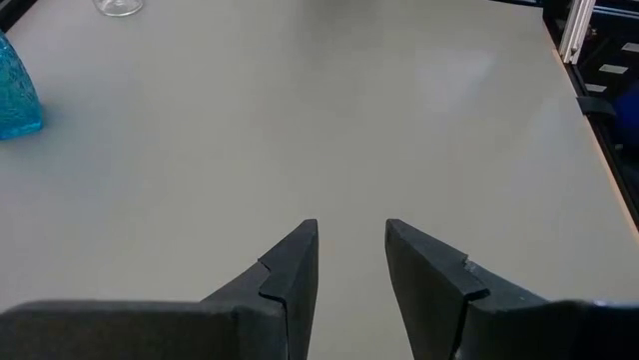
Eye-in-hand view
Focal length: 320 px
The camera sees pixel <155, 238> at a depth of 0.27 m.
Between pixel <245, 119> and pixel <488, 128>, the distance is 0.28 m.
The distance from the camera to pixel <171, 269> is 0.26 m.
